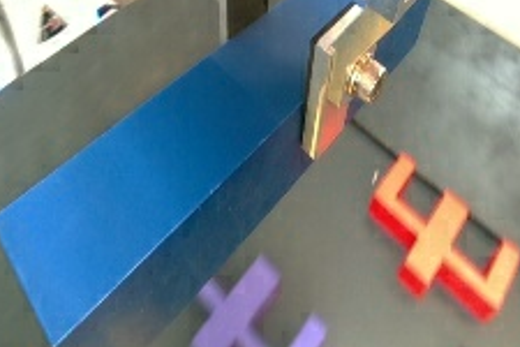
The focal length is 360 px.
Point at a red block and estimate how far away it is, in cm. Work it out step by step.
Location: (433, 253)
Edge pixels: (407, 285), (468, 210)
Span in the image = sqrt((468 - 407)**2 + (285 - 210)**2) = 97 px
True span ~ 10.5 cm
Depth = focal length * true span / span in the image = 360 * 10.5 / 97 = 39.0 cm
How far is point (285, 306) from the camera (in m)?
0.41
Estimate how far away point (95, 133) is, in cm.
36.8
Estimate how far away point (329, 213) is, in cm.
46.3
